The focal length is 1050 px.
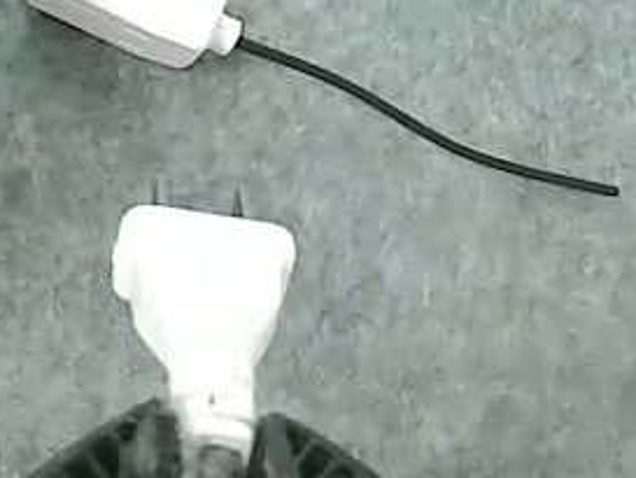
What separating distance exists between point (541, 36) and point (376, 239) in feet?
0.27

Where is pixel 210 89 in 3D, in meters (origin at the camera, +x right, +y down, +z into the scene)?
(-0.031, -0.043, 0.302)

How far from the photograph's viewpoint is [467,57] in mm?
324

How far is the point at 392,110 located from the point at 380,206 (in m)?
0.03

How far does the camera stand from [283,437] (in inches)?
5.05

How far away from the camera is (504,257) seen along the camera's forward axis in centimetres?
32.4

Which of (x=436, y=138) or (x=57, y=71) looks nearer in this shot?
(x=57, y=71)

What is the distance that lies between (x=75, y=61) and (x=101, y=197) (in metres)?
0.04

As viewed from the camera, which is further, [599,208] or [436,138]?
[599,208]

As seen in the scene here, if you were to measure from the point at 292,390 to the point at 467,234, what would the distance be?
72 mm

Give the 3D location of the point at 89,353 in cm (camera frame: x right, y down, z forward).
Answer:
(-6.4, 3.2, 29.0)

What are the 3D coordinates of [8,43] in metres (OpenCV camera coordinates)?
(-0.085, -0.053, 0.287)

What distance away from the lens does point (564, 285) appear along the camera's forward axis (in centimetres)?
33.0

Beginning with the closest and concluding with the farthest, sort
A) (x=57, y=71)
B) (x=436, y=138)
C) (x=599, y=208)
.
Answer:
(x=57, y=71)
(x=436, y=138)
(x=599, y=208)

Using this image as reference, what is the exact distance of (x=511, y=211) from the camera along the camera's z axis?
0.33 meters

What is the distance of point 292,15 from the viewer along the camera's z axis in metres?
0.31

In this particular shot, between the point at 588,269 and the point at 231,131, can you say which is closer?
the point at 231,131

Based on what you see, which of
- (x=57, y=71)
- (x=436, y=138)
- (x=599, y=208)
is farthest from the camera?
(x=599, y=208)

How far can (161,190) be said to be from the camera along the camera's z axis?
0.30 m

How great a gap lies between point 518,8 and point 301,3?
69 mm

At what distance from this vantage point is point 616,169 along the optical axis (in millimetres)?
336

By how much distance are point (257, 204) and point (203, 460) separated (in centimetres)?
17.9

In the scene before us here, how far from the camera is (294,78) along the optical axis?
12.14 inches
